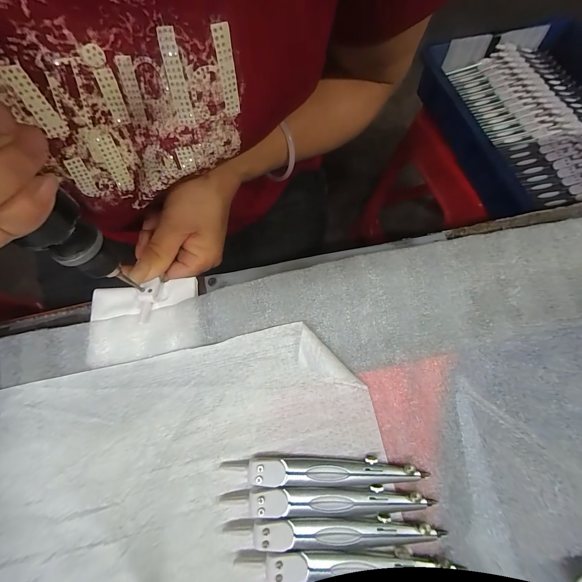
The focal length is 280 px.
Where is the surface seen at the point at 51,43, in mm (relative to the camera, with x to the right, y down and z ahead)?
(-122, -126, 143)

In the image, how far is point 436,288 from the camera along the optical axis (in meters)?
0.211

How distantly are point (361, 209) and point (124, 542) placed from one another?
2.634 ft

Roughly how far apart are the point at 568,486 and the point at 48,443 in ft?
1.100

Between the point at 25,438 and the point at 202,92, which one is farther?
the point at 25,438

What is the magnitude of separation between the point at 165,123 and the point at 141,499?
23.7cm

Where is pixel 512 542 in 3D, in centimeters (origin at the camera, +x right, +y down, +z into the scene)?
(13.0, 14.8, 16.5)

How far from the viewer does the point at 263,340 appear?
198mm

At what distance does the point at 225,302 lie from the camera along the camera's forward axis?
20.1 centimetres

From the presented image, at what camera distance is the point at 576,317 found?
208 millimetres

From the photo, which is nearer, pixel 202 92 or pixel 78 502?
pixel 202 92

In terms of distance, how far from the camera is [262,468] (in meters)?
0.176

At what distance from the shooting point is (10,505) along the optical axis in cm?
18.0

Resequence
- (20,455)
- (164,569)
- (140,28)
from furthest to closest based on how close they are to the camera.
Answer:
(20,455) → (164,569) → (140,28)

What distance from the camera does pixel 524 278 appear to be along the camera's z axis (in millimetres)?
218

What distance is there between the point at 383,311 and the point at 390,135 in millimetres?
666

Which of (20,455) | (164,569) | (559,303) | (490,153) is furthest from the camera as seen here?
(490,153)

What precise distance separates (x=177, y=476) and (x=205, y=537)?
0.127 feet

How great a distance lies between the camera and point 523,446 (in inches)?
7.12

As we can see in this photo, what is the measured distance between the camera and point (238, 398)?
7.66 inches

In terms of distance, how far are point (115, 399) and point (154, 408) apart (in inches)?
1.19

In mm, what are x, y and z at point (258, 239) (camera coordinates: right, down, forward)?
(-40, -63, 341)

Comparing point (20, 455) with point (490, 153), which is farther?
point (490, 153)
